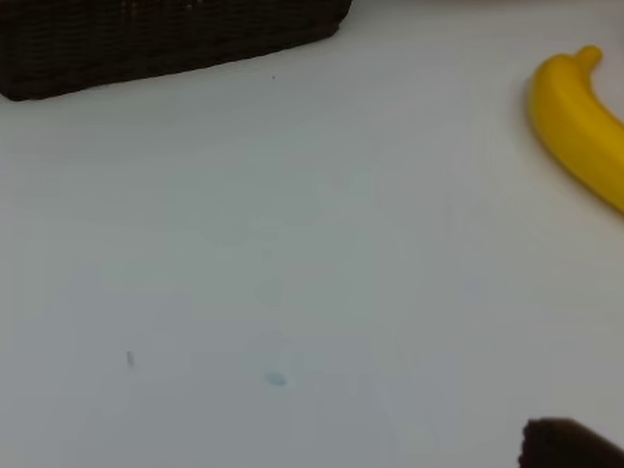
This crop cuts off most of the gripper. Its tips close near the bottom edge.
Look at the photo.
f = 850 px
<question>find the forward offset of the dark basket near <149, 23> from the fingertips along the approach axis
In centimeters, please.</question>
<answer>about 37.6 centimeters</answer>
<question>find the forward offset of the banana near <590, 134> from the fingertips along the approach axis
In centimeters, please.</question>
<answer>about 31.6 centimeters</answer>
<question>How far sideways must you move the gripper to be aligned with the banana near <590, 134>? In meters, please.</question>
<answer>0.195 meters right</answer>
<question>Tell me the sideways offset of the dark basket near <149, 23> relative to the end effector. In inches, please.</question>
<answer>1.1 inches left</answer>
